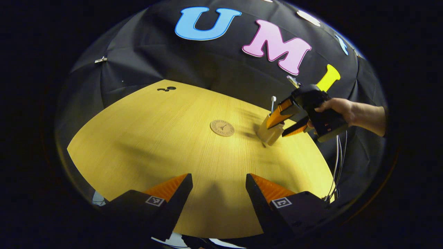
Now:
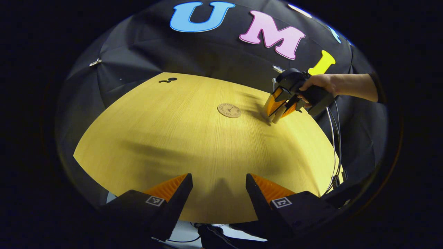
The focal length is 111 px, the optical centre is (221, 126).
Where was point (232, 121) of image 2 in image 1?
[222, 140]
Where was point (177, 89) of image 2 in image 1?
[173, 99]
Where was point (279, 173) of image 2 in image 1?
hidden
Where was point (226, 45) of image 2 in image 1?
[228, 57]
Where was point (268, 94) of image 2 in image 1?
[268, 112]
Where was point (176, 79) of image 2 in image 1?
[175, 88]
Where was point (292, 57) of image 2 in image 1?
[296, 72]
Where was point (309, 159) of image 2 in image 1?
[301, 182]
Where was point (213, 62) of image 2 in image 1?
[214, 74]
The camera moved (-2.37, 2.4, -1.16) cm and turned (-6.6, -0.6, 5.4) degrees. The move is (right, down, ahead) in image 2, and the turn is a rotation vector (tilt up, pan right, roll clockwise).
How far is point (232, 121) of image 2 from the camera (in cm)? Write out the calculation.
Match in image 1: (222, 140)
Lens distortion: small
With the camera's turn undone = (222, 140) rotated by (6.6, 0.6, -5.4) degrees = (224, 127)
Parallax in x = 224 - 232 = -8 px, too small to triangulate
Depth ≈ 35.7 cm
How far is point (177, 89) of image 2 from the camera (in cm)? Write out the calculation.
Match in image 1: (173, 99)
Lens distortion: too large to triangulate
Depth ≈ 43.8 cm
